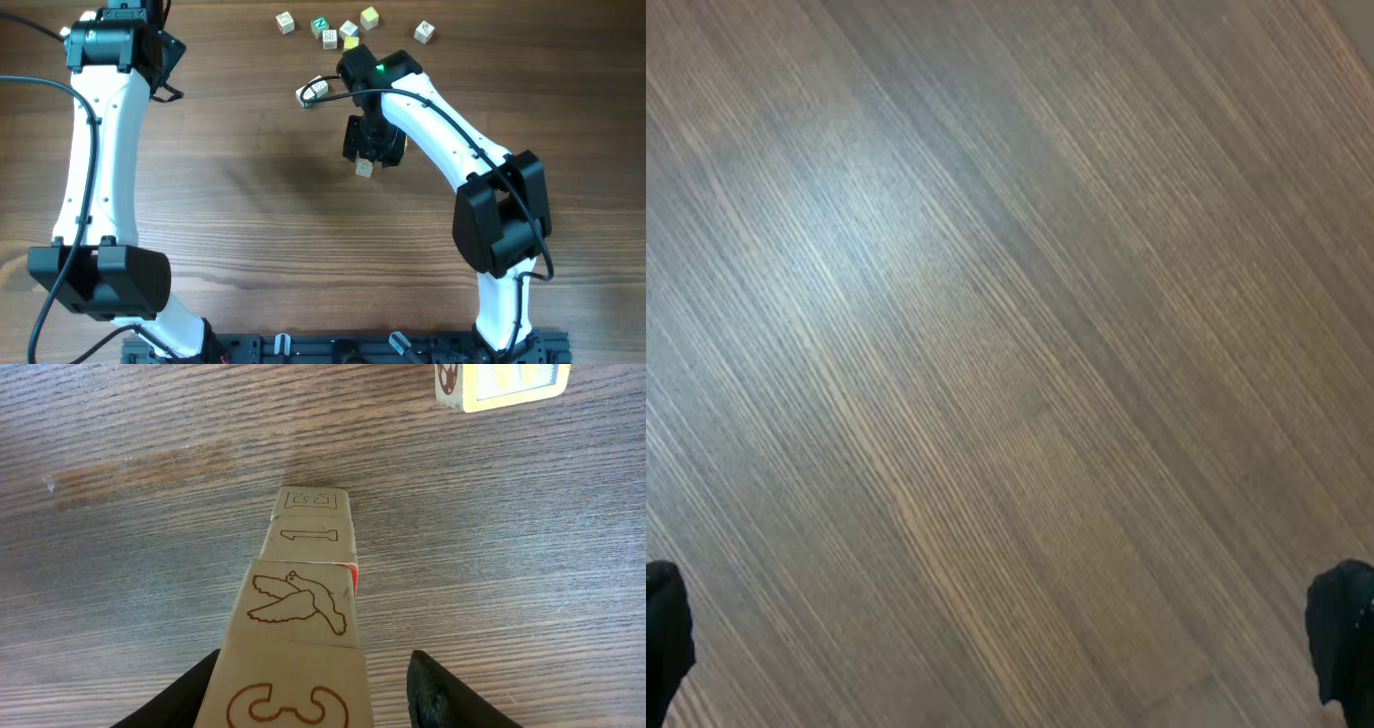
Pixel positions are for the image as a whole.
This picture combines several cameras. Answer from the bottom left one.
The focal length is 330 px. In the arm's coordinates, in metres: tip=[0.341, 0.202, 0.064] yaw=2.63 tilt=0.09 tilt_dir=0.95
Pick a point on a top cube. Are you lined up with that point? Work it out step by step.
Top cube: at (294, 703)
Going straight down, the gripper lands at: (322, 539)
Error right in the image ≈ -0.004 m
Error up in the image ≈ 0.024 m, ignoring height (the point only appears below the landing spot because of the viewpoint)
Image right, in the arm's axes = (cos(yaw), sin(yaw)) = (cos(2.63), sin(2.63)) = (-0.872, 0.490)
Image up, in the arm's axes = (-sin(yaw), cos(yaw)) = (-0.490, -0.872)
Move = error right × image right + error up × image up = -0.004 × (-0.872, 0.490) + 0.024 × (-0.490, -0.872) = (-0.008, -0.023) m
Target = tip + move = (0.341, 0.202) + (-0.008, -0.023) = (0.333, 0.179) m
Length of the move = √((-0.008)² + (-0.023)²) = 0.024 m
Lined up (within 0.02 m)? 0.024 ≥ 0.02, so no
